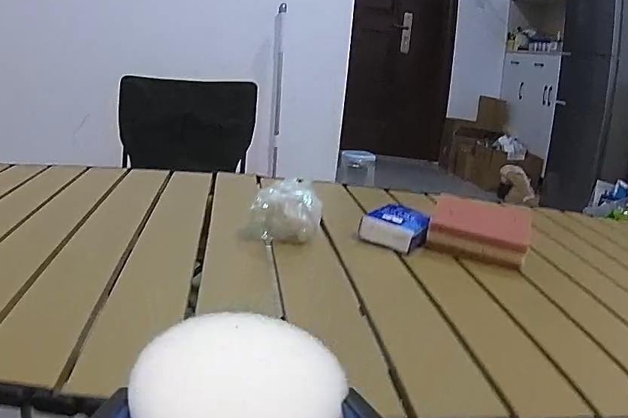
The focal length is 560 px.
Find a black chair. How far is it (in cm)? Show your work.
Position in the image: (188, 123)
Endpoints: (118, 121), (253, 128)
Apparent size = √((253 − 118)² + (128 − 121)²) = 135 px
Physical size ≈ 35.8 cm
Distance = focal length × physical size ÷ apparent size = 560 × 35.8 ÷ 135 = 148.5 cm
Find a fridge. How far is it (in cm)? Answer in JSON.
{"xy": [617, 56], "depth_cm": 221.2}
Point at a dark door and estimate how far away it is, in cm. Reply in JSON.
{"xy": [400, 22], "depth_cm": 387.1}
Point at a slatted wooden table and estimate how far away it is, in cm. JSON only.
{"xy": [15, 274], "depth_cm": 40.0}
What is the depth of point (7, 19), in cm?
177.2
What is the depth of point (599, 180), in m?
2.430
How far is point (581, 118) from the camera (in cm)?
255.6
